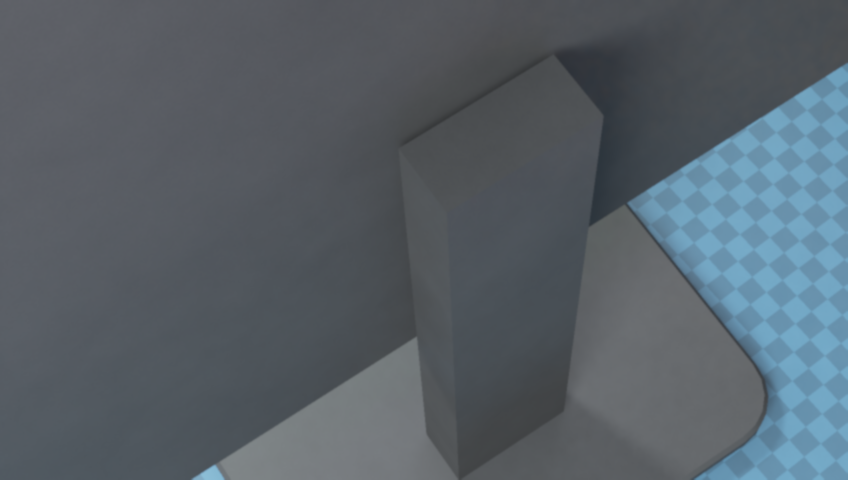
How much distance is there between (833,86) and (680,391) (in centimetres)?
17.6

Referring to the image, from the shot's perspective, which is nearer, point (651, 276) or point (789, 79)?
point (789, 79)

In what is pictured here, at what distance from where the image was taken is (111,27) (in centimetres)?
37.1

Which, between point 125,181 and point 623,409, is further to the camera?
point 623,409

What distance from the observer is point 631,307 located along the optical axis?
2.518 ft

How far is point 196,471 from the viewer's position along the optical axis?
2.034 feet

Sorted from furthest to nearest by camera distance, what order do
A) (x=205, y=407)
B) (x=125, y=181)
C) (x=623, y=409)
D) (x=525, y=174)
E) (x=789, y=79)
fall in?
1. (x=623, y=409)
2. (x=789, y=79)
3. (x=205, y=407)
4. (x=525, y=174)
5. (x=125, y=181)

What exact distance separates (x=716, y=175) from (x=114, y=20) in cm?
47.9

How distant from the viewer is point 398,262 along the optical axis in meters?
0.574

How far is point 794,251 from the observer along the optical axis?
0.787 meters

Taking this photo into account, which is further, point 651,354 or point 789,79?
point 651,354

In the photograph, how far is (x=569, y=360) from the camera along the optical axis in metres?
0.689

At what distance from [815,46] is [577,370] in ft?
0.613

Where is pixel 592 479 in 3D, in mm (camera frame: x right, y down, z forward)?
(72, 102, 736)

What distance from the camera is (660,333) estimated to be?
762 millimetres

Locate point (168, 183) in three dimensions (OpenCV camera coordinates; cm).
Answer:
(-6.5, -1.4, 44.0)

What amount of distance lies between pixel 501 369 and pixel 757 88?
0.142 metres

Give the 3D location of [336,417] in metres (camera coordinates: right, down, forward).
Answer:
(-0.038, 0.077, 0.751)

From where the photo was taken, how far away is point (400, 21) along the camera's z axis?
1.456 ft

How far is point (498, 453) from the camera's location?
2.429ft

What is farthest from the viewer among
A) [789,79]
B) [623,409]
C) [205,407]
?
[623,409]

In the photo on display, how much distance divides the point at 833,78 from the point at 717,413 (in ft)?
0.601

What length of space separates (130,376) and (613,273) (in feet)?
1.012
